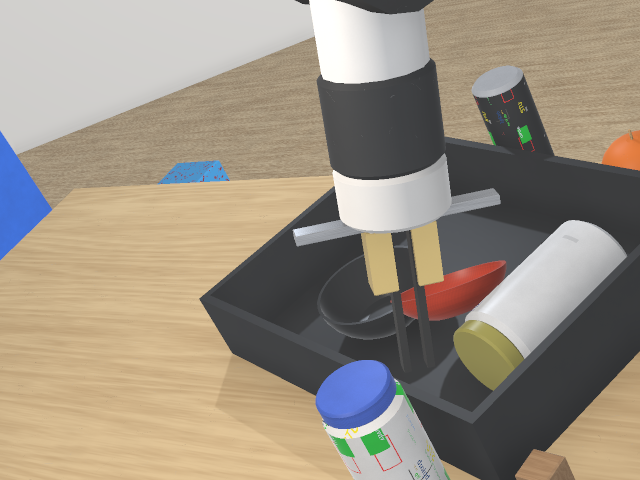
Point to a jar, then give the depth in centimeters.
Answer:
[535, 299], 93.0 centimeters

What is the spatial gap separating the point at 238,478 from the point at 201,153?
2.915m

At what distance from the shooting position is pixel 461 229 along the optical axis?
1194mm

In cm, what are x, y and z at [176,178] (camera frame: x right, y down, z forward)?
(-38.5, -16.5, 310.7)

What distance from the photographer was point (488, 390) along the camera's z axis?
97.6cm

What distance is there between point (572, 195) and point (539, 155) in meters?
0.049

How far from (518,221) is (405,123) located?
589 millimetres

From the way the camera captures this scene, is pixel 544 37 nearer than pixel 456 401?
No

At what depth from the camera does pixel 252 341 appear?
1116 millimetres

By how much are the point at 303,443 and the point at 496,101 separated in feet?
1.242

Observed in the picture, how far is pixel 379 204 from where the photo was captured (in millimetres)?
613

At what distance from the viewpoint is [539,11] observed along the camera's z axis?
11.979 feet

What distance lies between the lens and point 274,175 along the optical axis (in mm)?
3508

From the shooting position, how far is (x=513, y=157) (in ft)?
3.702

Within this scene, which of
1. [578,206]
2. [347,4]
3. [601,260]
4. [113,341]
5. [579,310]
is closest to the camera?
[347,4]

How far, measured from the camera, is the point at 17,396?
1.311 metres

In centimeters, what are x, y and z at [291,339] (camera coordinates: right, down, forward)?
(-2.5, 8.9, 103.0)

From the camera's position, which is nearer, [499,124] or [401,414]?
[401,414]
